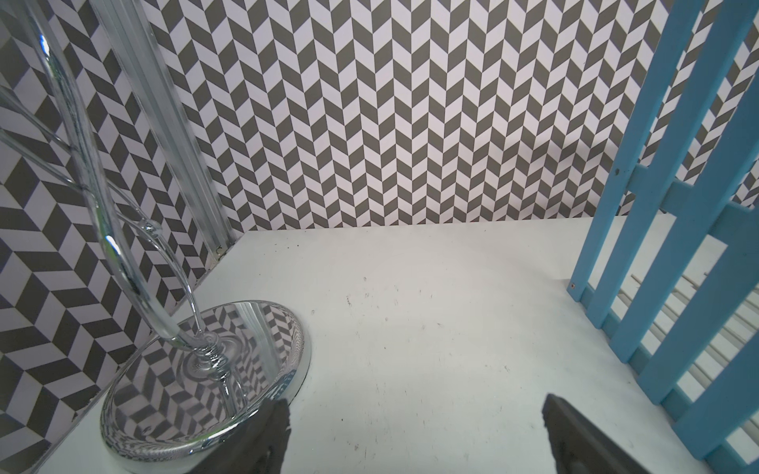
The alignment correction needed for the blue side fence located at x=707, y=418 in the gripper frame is 0.21 m right and 0.08 m down.
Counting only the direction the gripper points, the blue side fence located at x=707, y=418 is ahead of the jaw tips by 0.05 m.
